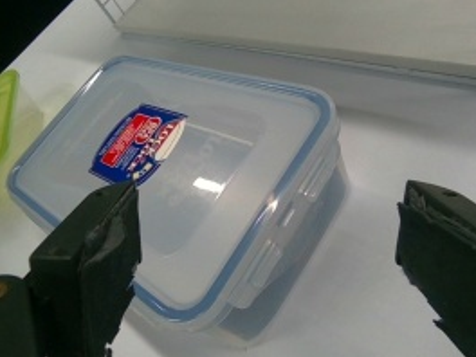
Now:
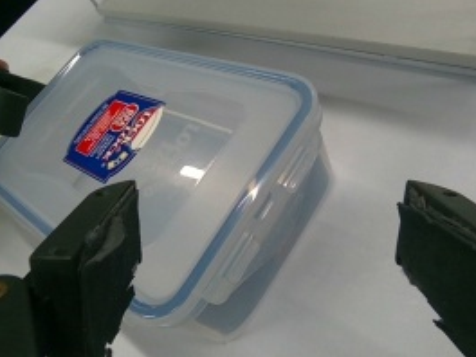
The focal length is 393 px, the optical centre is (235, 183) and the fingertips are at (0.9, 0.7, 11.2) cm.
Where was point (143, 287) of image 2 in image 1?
[170, 292]
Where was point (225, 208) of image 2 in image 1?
[247, 216]
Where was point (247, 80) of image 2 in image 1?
[266, 93]
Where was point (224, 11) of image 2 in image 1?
[240, 27]
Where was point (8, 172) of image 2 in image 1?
[34, 183]
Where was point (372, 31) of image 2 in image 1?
[386, 45]
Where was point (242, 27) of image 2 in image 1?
[258, 42]
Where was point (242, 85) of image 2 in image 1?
[261, 99]
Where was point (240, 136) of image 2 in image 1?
[261, 147]
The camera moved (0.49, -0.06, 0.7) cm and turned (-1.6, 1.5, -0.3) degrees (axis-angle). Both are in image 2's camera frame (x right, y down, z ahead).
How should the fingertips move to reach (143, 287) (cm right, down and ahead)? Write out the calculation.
In image 1: (170, 292)
Lens distortion: small
Without the rotation = (170, 292) rotated by (1.6, -1.5, 0.3) degrees = (159, 280)
Shift in x = 159 - 143 = 16 px
Pixels from centre = 159 - 235 = -76 px
Depth = (focal length * move right - pixels from centre * move ahead) / shift = (393 * 0.49 - (-76) * 0.7) / 16 = (192.57 - (-53.2)) / 16 = 245.77 / 16 = 15.4 cm
Right of the camera = (x - centre x) * depth / focal length = (143 - 235) * 15.4 / 393 = -3.6 cm
Down from the camera = (y - centre y) * depth / focal length = (287 - 183) * 15.4 / 393 = 4.1 cm
From the fingertips = (right, down, depth) - fingertips = (-3.6, 4.1, 15.4) - (0.9, 0.7, 11.2) = (-4.5, 3.4, 4.2) cm
Between the fingers? no
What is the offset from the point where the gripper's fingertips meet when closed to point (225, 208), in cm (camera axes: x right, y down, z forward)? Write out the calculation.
In image 1: (247, 216)
Lens distortion: small
Without the rotation = (247, 216) rotated by (1.6, -1.5, 0.3) degrees = (237, 205)
Shift in x = 237 - 225 = 12 px
Pixels from centre = 237 - 235 = 2 px
Depth = (focal length * move right - pixels from centre * move ahead) / shift = (393 * 0.49 - 2 * 0.7) / 12 = (192.57 - 1.4) / 12 = 191.17 / 12 = 15.9 cm
Right of the camera = (x - centre x) * depth / focal length = (225 - 235) * 15.9 / 393 = -0.4 cm
Down from the camera = (y - centre y) * depth / focal length = (208 - 183) * 15.9 / 393 = 1.0 cm
From the fingertips = (right, down, depth) - fingertips = (-0.4, 1.0, 15.9) - (0.9, 0.7, 11.2) = (-1.3, 0.3, 4.7) cm
Between the fingers? no
